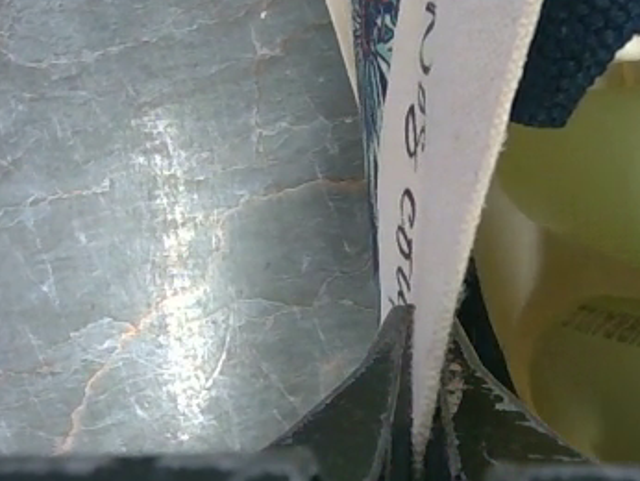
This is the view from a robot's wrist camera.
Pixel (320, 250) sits 0.340 meters from the camera.
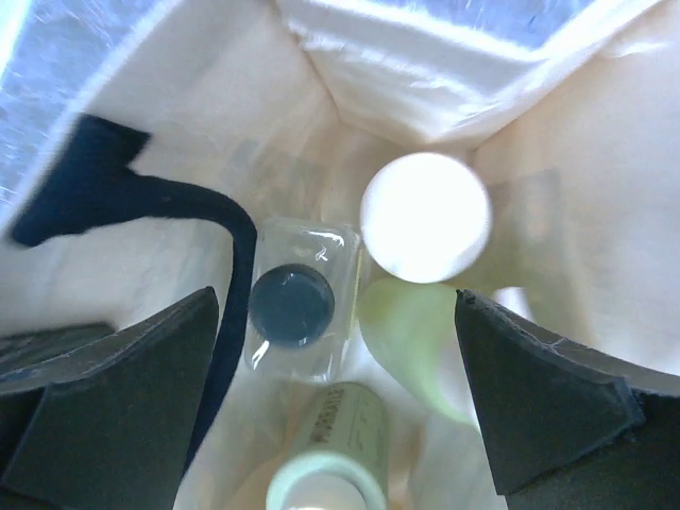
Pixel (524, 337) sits 0.099 meters from the camera.
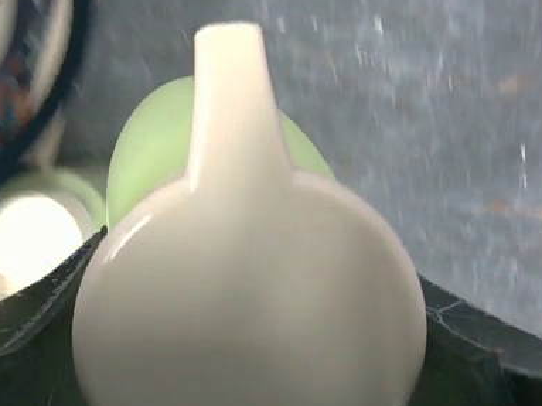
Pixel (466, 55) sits 0.447 meters from the camera.
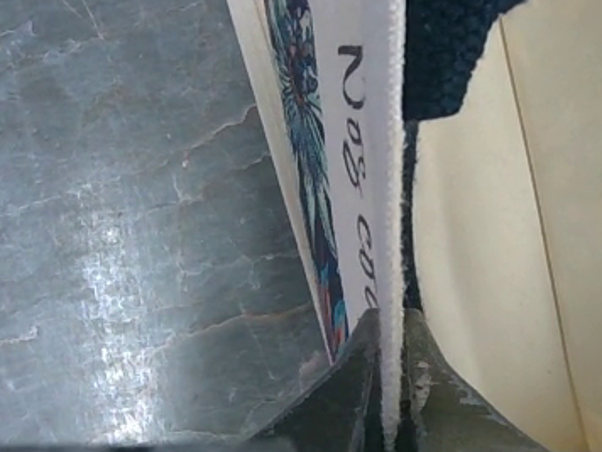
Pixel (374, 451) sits 0.074 meters from the camera.
